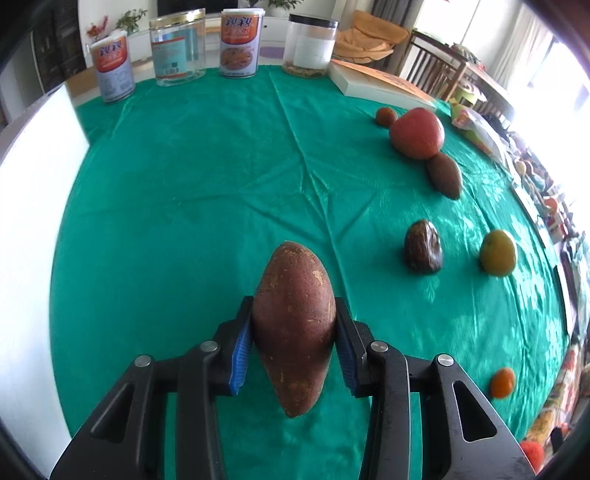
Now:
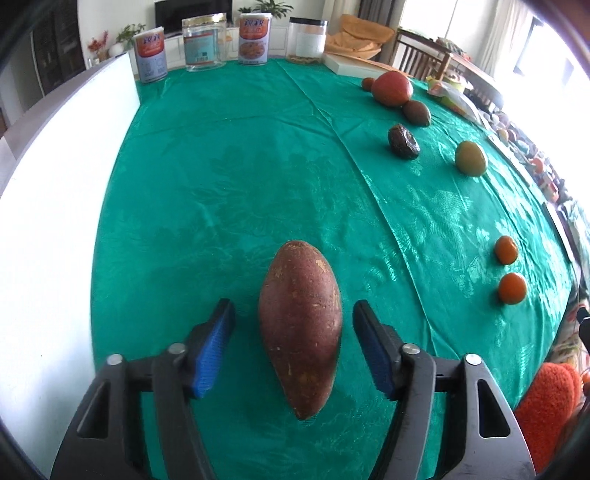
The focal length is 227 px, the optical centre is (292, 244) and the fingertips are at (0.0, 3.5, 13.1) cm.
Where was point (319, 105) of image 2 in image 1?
[314, 164]
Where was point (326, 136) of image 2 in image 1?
[315, 243]
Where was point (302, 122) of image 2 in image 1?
[283, 210]
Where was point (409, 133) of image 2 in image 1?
[434, 233]
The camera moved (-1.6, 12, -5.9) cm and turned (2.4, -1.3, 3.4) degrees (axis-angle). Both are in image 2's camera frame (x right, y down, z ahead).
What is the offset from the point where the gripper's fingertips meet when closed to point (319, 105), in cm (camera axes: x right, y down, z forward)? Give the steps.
In image 1: (314, 164)
Lens distortion: too large to triangulate
Depth by eye ≈ 26.3 cm
Right of the camera ≈ 3.7 cm
Down from the camera ≈ -18.7 cm
From the fingertips = (right, down, depth) − fingertips = (3.7, -18.7, 26.3) − (0.0, 3.5, 13.1) = (3.7, -22.2, 13.2) cm
Between the fingers? no
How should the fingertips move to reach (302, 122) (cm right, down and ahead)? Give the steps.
In image 1: (283, 210)
Lens distortion: too large to triangulate
Depth by eye ≈ 23.3 cm
Right of the camera ≈ 1.2 cm
Down from the camera ≈ -13.9 cm
From the fingertips = (right, down, depth) − fingertips = (1.2, -13.9, 23.3) − (0.0, 3.5, 13.1) = (1.2, -17.4, 10.2) cm
Between the fingers? no
